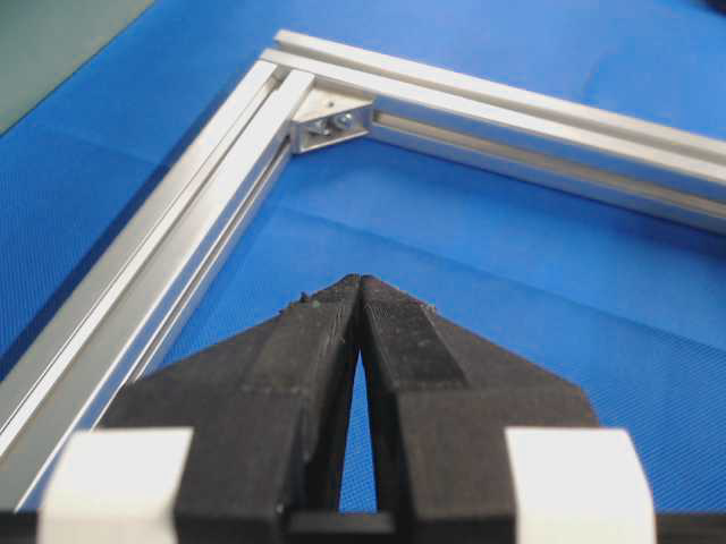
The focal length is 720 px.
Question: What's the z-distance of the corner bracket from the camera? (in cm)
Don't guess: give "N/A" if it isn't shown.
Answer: roughly 33.7 cm

